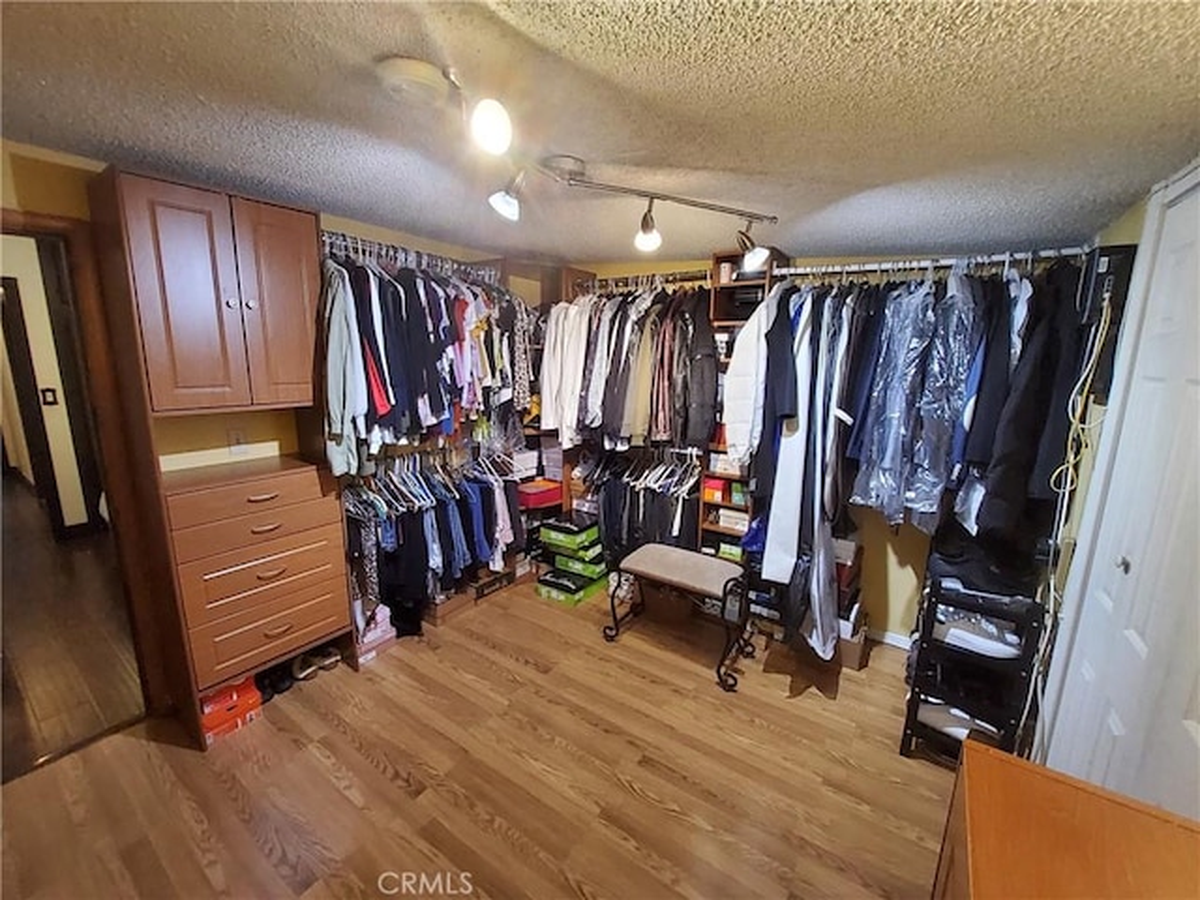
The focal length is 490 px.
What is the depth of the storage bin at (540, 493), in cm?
317.6
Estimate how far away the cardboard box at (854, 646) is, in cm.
245.5
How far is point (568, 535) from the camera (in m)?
3.119
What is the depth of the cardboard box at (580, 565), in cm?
311.9
